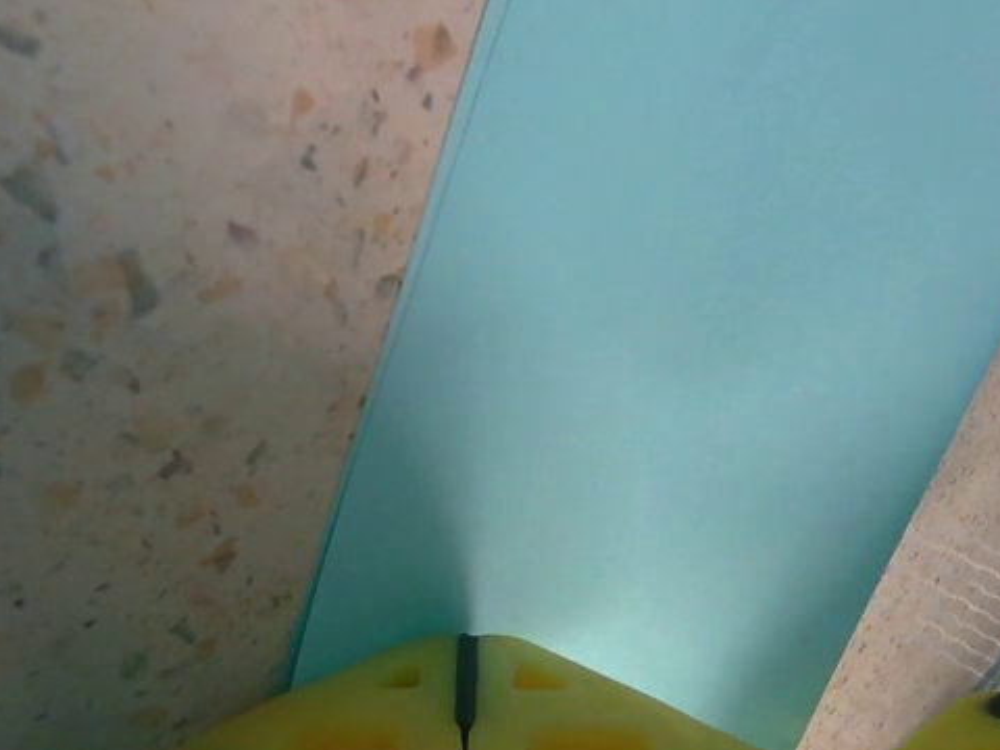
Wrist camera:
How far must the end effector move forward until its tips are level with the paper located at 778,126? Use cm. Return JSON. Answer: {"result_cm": 2.4}
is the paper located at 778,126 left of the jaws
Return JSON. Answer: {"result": false}
